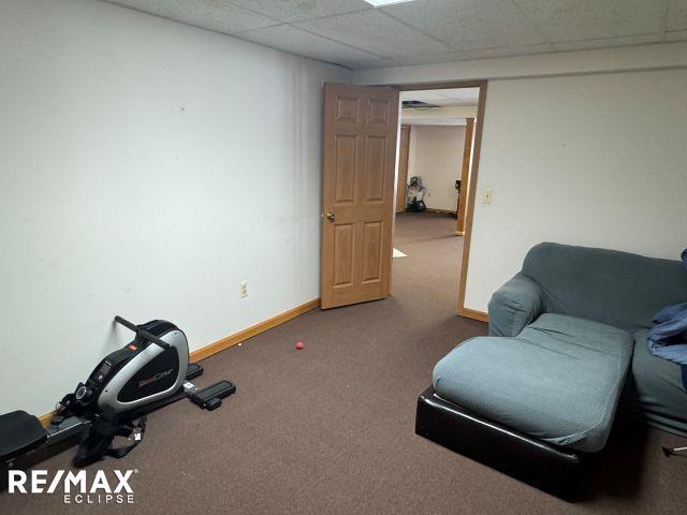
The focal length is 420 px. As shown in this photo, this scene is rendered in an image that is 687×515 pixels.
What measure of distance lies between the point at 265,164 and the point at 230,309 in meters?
1.15

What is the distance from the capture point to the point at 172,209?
268cm

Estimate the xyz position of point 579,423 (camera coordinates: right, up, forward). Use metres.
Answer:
(0.97, -0.68, 1.73)

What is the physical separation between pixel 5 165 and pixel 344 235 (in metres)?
2.50

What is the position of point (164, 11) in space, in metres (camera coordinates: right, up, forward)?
(-0.97, 1.34, 2.29)

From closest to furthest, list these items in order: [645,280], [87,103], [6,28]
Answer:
[6,28], [87,103], [645,280]

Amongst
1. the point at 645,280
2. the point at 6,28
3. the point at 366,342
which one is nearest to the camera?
the point at 6,28

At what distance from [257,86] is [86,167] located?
53.5 inches

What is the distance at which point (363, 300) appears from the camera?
4.16 m

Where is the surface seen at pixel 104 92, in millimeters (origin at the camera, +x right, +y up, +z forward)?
(-1270, 876, 2238)

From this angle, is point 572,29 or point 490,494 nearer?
point 490,494

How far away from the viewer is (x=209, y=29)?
2.64m

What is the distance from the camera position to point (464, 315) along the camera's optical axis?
3.88 meters

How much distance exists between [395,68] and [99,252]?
279 cm

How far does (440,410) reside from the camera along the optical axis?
210 centimetres

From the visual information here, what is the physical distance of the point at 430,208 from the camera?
1053 cm

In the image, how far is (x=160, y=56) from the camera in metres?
2.45

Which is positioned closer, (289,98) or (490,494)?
(490,494)

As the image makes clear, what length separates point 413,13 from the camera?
7.25 feet

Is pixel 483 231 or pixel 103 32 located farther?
pixel 483 231

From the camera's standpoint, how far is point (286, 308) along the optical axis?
372cm

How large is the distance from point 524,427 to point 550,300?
1387 millimetres

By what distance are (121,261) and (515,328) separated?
2.42 m
